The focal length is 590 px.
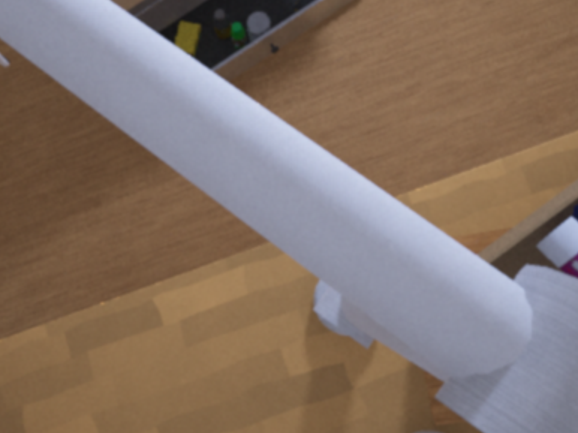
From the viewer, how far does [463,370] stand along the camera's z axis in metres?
0.30

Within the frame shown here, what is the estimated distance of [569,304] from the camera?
0.29 m

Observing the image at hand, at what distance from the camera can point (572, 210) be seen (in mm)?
934

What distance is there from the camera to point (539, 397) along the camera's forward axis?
0.28 m

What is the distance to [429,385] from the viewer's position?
0.90 m

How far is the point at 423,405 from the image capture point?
0.90 m

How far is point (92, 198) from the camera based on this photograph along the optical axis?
1.89 meters

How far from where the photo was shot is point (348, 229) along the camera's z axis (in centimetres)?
30.7

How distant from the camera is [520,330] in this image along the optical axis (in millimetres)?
294
